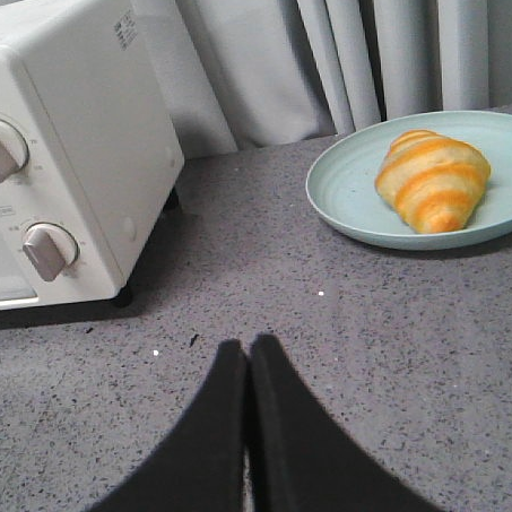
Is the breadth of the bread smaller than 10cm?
Yes.
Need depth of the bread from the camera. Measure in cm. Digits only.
40.5
